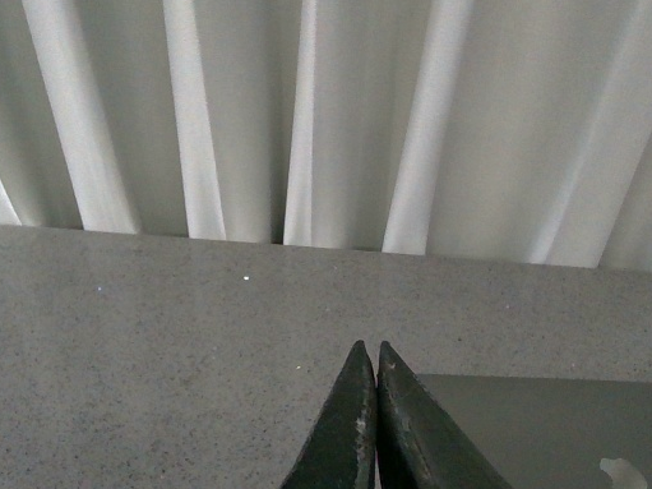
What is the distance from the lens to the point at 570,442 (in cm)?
42.0

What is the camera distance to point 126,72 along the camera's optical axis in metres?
0.57

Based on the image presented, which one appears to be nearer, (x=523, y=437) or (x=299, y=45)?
(x=523, y=437)

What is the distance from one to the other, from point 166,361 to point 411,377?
439 mm

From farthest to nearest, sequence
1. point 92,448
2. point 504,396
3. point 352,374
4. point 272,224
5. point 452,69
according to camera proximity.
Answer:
point 272,224, point 452,69, point 504,396, point 92,448, point 352,374

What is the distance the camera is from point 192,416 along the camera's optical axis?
0.43m

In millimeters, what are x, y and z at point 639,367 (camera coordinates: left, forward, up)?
(-315, 511, -123)

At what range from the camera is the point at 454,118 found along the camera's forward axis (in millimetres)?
575

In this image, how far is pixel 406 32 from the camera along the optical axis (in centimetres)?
54.4

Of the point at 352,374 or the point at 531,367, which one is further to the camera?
the point at 531,367

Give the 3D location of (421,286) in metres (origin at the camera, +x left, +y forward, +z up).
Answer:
(-0.114, 0.612, -0.050)

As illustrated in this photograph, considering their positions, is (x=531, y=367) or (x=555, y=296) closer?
(x=531, y=367)

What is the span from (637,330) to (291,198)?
0.42m

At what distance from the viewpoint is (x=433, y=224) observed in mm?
657

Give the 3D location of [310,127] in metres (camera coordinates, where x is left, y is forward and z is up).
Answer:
(0.017, 0.561, 0.129)

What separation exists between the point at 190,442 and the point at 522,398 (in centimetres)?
29.2

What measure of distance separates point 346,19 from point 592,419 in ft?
1.43

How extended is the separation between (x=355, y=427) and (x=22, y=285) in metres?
0.60

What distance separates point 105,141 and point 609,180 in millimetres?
597

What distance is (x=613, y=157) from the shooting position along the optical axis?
23.23 inches

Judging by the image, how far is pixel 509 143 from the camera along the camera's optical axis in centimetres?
60.3

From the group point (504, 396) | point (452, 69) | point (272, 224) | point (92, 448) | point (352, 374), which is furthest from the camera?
point (272, 224)

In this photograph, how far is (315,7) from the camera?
484 mm
